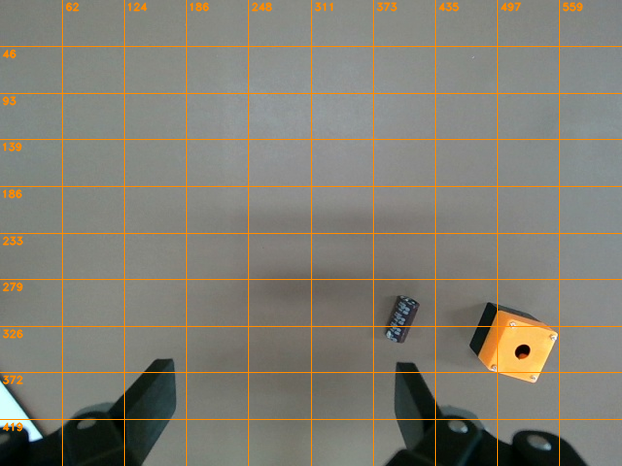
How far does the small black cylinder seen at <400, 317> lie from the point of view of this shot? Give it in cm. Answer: From the look of it, the small black cylinder seen at <400, 317> is 52.7 centimeters from the camera.
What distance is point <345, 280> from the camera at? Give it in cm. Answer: Relative to the camera, point <345, 280> sits at a depth of 54.1 centimeters.
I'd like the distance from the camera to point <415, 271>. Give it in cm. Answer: Relative to the camera, point <415, 271> sits at a depth of 53.8 centimeters.
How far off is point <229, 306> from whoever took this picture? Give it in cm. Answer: The camera depth at point <229, 306> is 54.8 centimeters.
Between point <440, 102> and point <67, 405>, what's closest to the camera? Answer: Depth-wise, of point <440, 102> and point <67, 405>, the nearer is point <440, 102>.
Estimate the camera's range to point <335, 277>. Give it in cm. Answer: The camera is separated from point <335, 277> by 54.0 centimeters.
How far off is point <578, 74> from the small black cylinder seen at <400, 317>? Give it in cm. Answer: In the real scene, the small black cylinder seen at <400, 317> and point <578, 74> are separated by 39.8 centimeters, point to point.
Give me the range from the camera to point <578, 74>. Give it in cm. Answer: The range from the camera to point <578, 74> is 48.6 centimeters.
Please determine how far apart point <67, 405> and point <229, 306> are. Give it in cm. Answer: distance from point <67, 405> to point <229, 306> is roughly 31.0 centimeters
